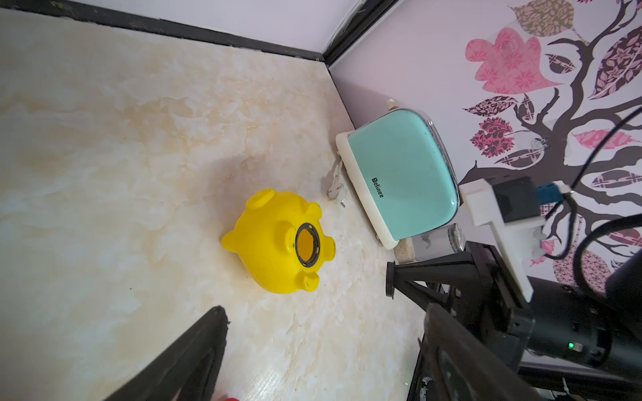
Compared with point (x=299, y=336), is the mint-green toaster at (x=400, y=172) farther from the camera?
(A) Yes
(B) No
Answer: (A) Yes
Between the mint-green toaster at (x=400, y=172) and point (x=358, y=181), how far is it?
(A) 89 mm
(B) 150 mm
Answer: (A) 89 mm
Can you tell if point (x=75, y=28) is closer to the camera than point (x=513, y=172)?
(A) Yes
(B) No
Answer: (A) Yes
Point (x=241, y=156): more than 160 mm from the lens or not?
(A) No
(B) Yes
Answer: (B) Yes
